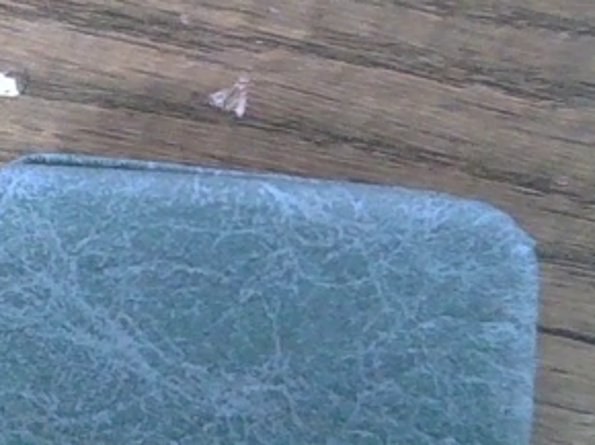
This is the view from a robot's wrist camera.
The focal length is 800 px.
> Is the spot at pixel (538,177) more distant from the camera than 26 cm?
No.
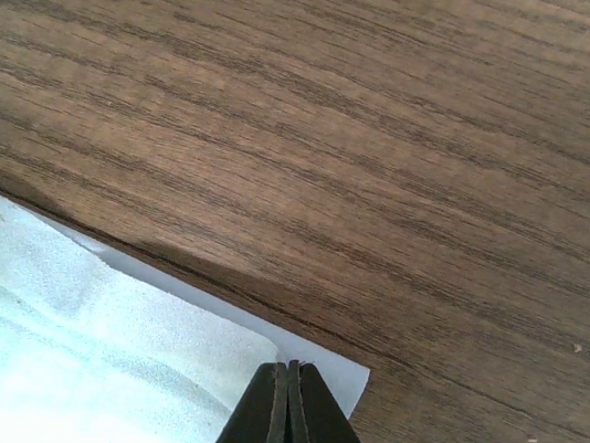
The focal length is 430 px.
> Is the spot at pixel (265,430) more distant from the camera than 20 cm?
No.
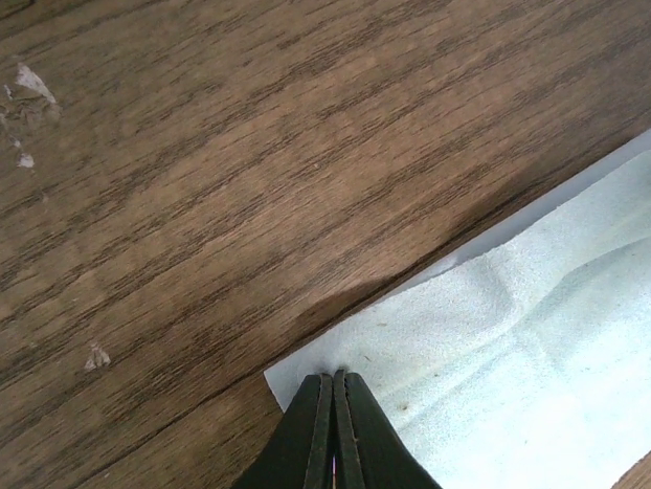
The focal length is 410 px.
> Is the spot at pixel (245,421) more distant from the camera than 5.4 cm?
Yes.
